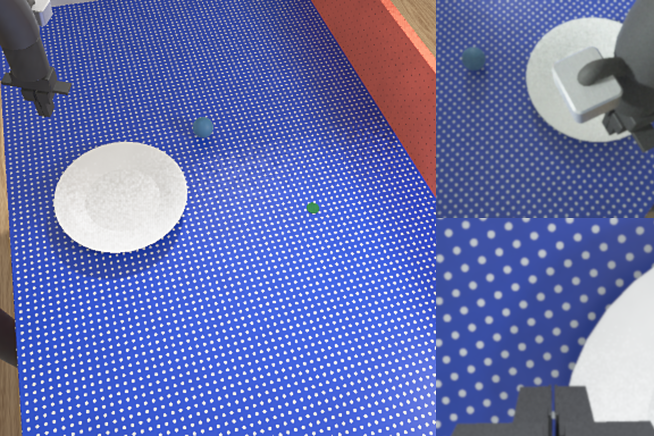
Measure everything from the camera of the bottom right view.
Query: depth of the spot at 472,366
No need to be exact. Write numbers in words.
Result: thirty-one centimetres
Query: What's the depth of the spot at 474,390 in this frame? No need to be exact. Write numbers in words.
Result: thirty-one centimetres
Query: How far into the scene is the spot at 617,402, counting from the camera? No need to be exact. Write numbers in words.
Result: twenty-nine centimetres
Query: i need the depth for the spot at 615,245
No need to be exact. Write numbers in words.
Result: twenty-nine centimetres
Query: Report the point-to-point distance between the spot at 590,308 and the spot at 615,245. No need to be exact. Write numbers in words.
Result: four centimetres
